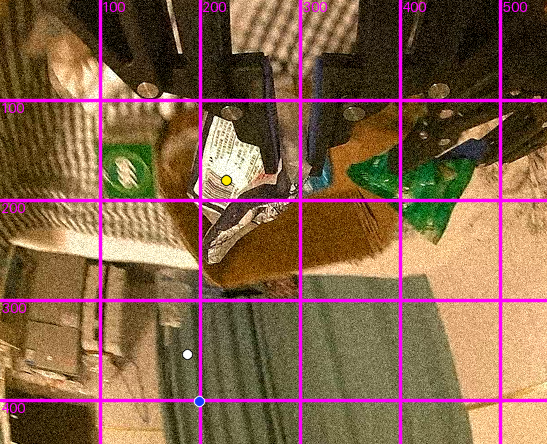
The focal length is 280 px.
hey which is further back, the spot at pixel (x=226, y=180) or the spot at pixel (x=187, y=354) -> The spot at pixel (x=187, y=354)
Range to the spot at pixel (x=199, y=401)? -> About 5 feet
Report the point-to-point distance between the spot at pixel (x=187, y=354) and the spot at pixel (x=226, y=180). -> About 6 feet
